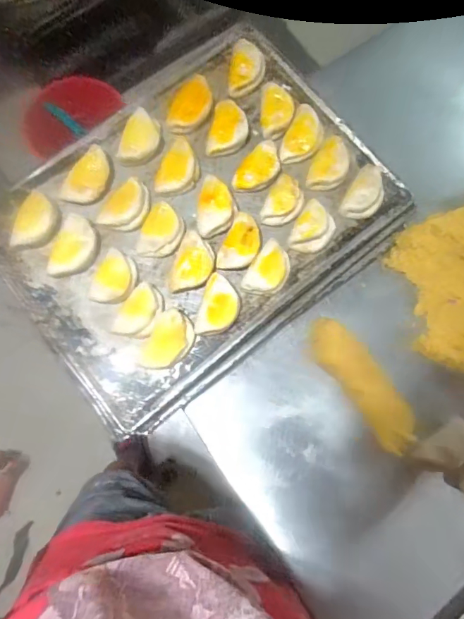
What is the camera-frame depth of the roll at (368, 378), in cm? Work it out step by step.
Edges: (314, 320), (412, 445)
Physical size parallel to the image plane ≈ 19.1 cm
Size in the image = √((412 - 314)² + (445 - 320)²) = 159 px
Focal length ≈ 430 px
Depth = focal length × physical size / size in the image = 430 × 19.1 / 159 = 51.7 cm
